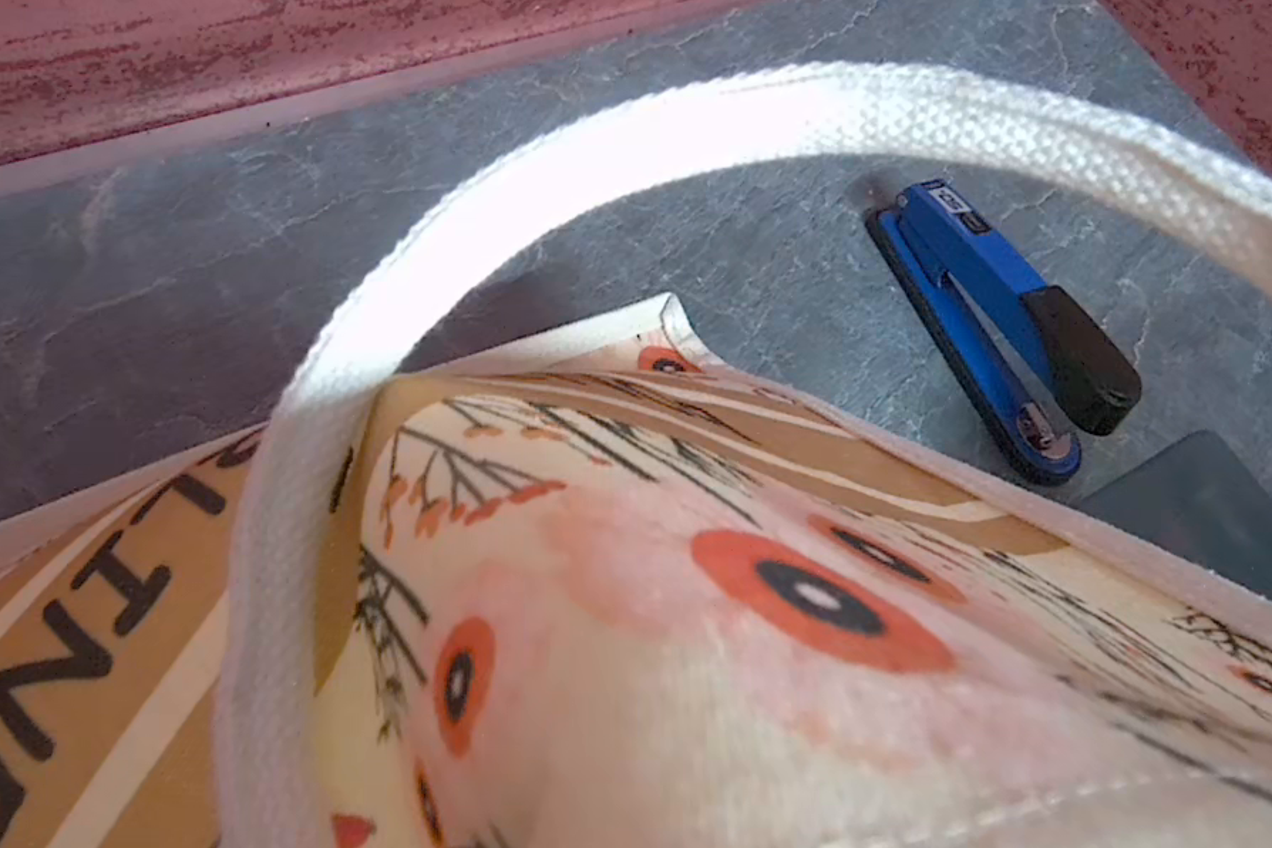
Question: If you guide a person facing the camera toward the blue stapler by clock directions, with 12 straight ahead, is it closer to 9 o'clock or 3 o'clock?
Answer: 9 o'clock

Question: If the blue stapler were pushed to the left in the image, would it end up nearer the photo's centre?
Answer: yes

